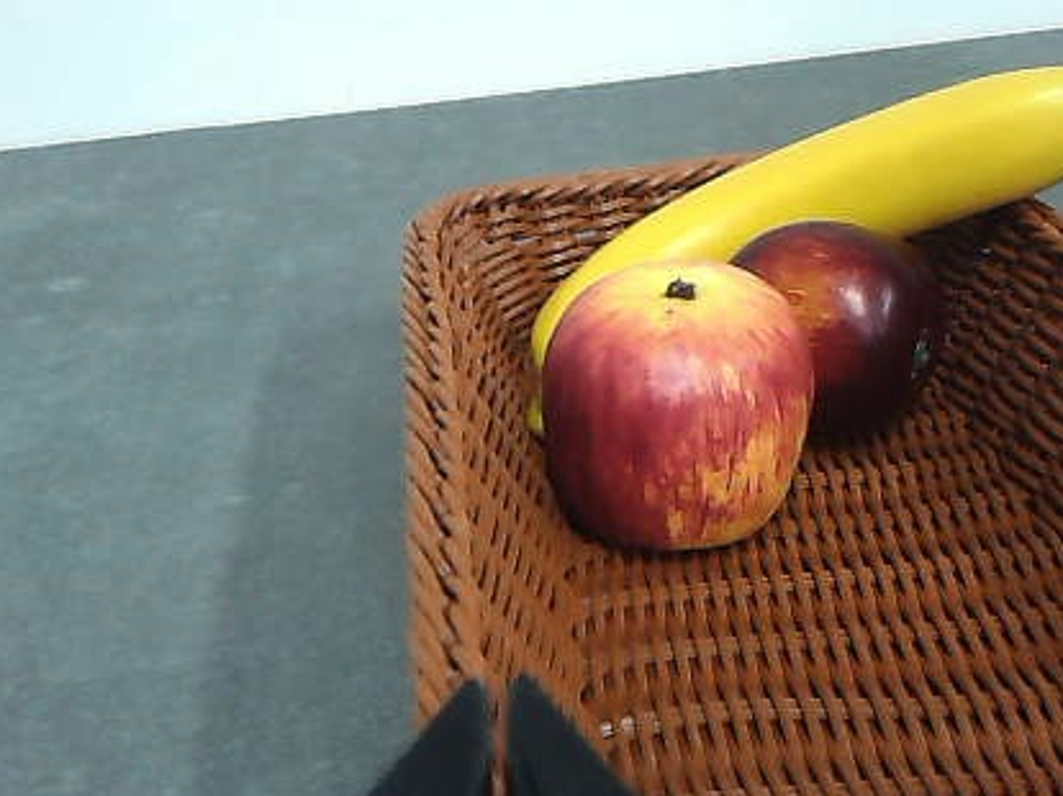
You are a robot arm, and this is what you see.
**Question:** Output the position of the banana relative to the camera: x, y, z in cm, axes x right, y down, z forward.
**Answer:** [12.9, -8.1, 33.9]

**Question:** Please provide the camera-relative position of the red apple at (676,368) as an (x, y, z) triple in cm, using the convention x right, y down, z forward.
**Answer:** [4.2, -1.5, 27.4]

